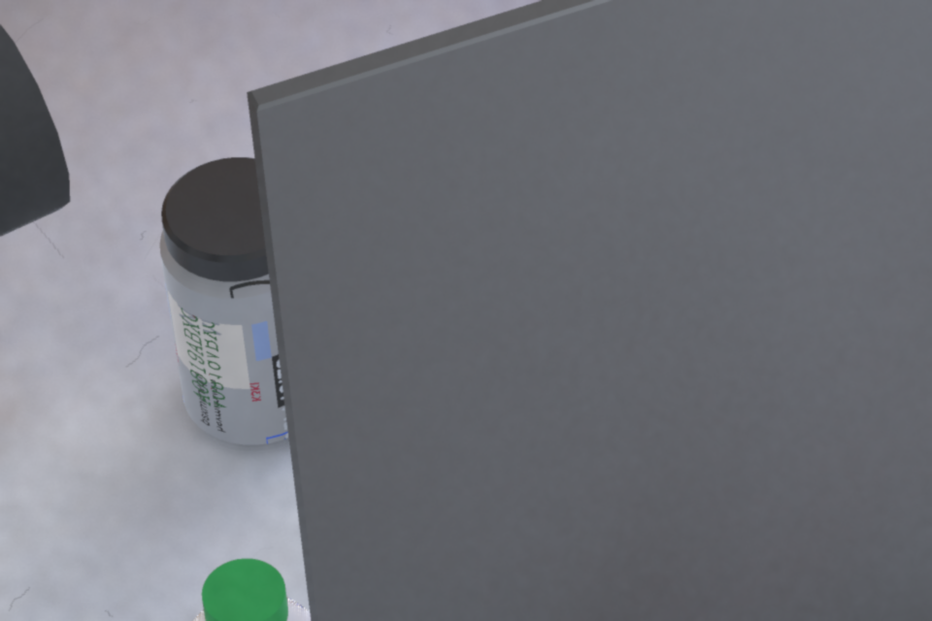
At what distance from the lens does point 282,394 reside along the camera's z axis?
135.1 centimetres

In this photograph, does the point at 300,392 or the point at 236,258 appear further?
the point at 236,258

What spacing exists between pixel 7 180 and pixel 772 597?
296mm

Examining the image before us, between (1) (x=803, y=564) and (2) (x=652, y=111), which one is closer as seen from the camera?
(2) (x=652, y=111)

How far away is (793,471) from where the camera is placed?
110.0cm

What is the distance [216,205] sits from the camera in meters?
1.309

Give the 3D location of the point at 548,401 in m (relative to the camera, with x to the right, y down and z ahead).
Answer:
(0.025, 0.028, 1.022)

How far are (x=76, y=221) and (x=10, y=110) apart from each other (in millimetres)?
372

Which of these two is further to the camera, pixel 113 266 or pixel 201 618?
pixel 113 266

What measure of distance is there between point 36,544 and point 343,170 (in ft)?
1.554

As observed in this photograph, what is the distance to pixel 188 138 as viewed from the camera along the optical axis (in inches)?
58.97

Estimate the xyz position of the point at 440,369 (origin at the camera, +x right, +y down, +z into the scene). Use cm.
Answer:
(-0.8, 1.7, 99.1)

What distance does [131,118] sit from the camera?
1.507 meters

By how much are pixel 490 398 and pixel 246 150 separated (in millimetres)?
502

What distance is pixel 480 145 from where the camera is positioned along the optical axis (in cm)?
92.9

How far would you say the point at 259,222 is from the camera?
1302 mm

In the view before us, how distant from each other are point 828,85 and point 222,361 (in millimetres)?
424

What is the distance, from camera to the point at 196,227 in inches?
51.23

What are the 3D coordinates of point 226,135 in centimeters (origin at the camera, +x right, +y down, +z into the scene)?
(-10.7, -7.9, 149.8)

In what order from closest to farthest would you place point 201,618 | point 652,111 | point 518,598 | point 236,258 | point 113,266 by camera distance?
1. point 652,111
2. point 518,598
3. point 201,618
4. point 236,258
5. point 113,266

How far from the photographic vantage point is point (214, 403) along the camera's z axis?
4.447ft

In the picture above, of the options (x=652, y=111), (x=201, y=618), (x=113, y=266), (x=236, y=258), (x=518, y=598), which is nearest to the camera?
(x=652, y=111)

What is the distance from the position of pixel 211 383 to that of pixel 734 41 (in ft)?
1.495
